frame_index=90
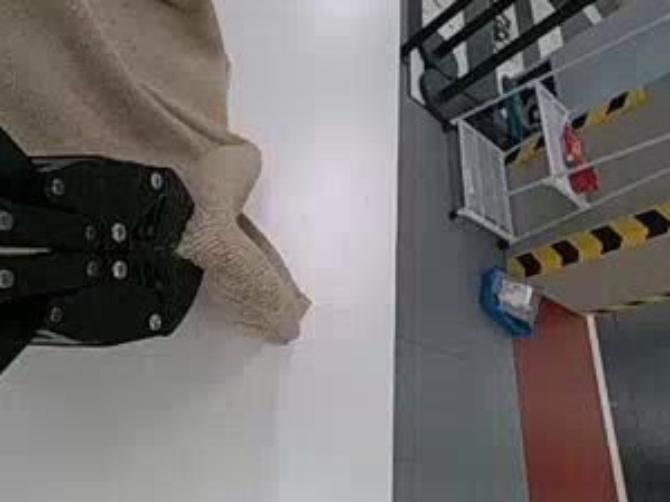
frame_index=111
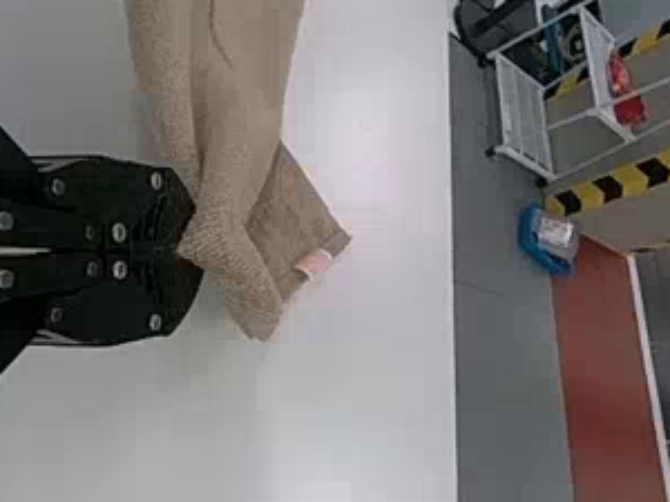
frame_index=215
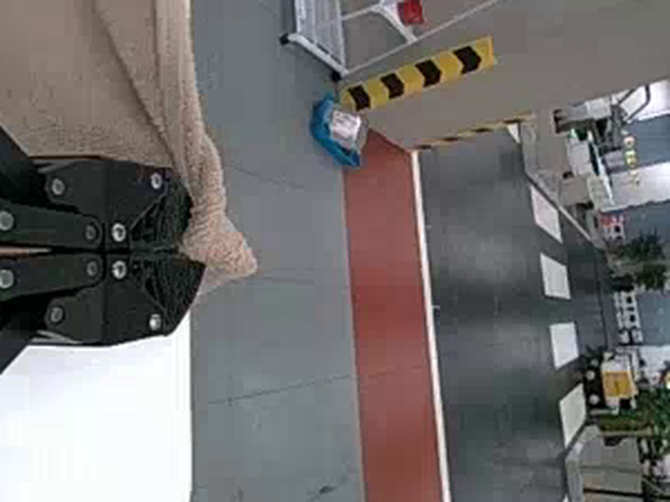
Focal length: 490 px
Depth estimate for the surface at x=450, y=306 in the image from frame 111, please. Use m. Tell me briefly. I'd say 0.49m.
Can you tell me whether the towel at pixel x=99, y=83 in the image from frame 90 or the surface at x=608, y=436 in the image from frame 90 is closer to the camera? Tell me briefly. The towel at pixel x=99, y=83 in the image from frame 90, it seems.
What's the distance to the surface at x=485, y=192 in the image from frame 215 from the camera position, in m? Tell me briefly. Looks like 4.55m.
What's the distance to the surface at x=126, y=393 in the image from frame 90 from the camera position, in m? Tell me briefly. The surface at x=126, y=393 in the image from frame 90 sits about 0.35m away.
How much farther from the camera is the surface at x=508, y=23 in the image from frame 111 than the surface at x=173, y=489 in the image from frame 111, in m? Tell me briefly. Around 2.26m, I think.
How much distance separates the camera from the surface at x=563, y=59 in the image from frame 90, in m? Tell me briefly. I'd estimate 2.59m.
